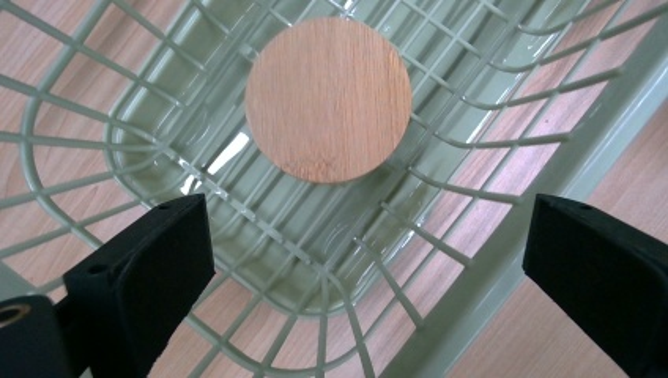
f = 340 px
Question: closest to cam between pixel x=593, y=170 and pixel x=192, y=163?
Answer: pixel x=593, y=170

Question: Please tell me the depth of pixel x=226, y=235 as seen from the camera. Use centimetres.
Answer: 24.4

Question: In three-dimensional space, how far apart are pixel x=192, y=163 and pixel x=226, y=235, in centimetres?
Answer: 5.7

Question: When you look at this picture and think about how far things are from the camera, which would you say is nearer, pixel x=281, y=114 or pixel x=194, y=188?
Answer: pixel x=281, y=114

Question: What is the distance between pixel x=281, y=114 and pixel x=429, y=57, measured point to point, in centimetres?
Answer: 16.0

